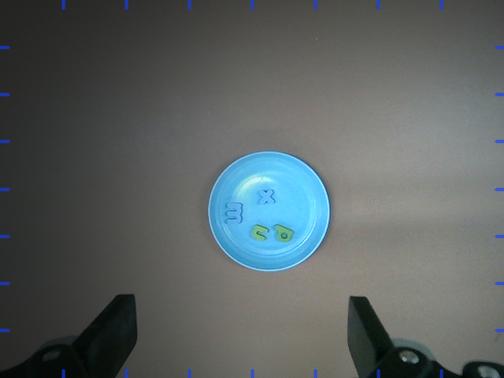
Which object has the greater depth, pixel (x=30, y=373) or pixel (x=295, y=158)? Pixel (x=295, y=158), by depth.
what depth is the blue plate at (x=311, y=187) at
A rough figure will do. Maybe 0.60 m.
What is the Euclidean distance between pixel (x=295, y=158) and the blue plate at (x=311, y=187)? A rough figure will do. approx 0.06 m
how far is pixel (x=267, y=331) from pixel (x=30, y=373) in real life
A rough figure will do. Roughly 0.58 m.
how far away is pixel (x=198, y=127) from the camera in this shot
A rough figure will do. 0.61 m.
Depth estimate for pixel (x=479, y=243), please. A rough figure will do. It's 0.60 m away.
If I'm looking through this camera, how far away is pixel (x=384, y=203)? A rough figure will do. Looks like 0.60 m.
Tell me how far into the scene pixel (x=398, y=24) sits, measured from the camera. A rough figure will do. Estimated at 0.58 m.
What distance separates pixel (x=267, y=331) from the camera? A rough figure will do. Roughly 0.64 m.
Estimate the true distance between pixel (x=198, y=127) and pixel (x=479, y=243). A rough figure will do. The distance is about 0.52 m.
